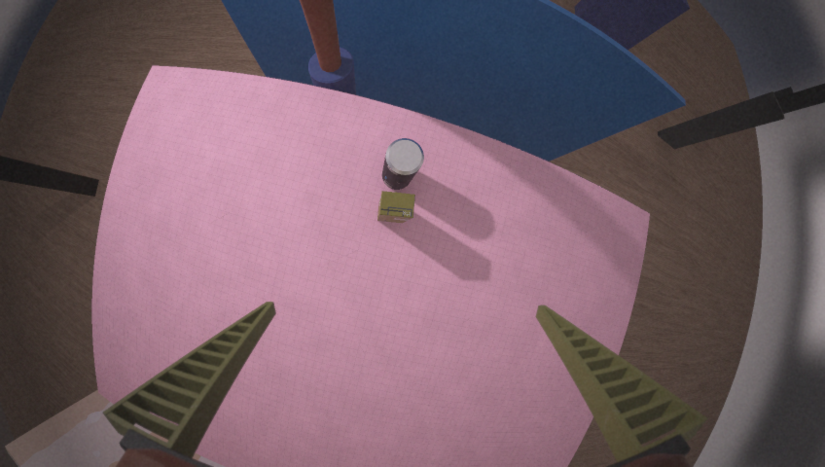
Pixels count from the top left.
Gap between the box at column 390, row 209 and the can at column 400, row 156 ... 2.6 centimeters
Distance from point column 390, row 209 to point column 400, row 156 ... 7.5 centimeters
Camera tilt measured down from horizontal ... 82 degrees
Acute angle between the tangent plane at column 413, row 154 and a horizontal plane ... 0 degrees
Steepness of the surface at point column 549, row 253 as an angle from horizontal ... 0 degrees
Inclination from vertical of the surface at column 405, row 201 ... 90 degrees
